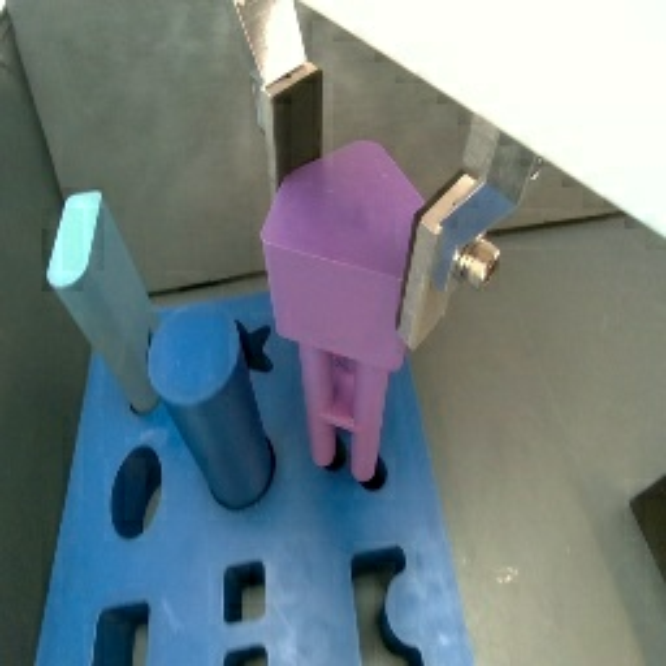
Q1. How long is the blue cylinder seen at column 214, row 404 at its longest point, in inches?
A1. approx. 4.0 inches

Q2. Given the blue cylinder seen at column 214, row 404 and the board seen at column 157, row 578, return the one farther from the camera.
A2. the board

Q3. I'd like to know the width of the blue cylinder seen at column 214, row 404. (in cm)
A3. approx. 3.7 centimeters

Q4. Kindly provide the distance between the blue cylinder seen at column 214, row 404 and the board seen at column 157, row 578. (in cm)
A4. approx. 11.4 centimeters

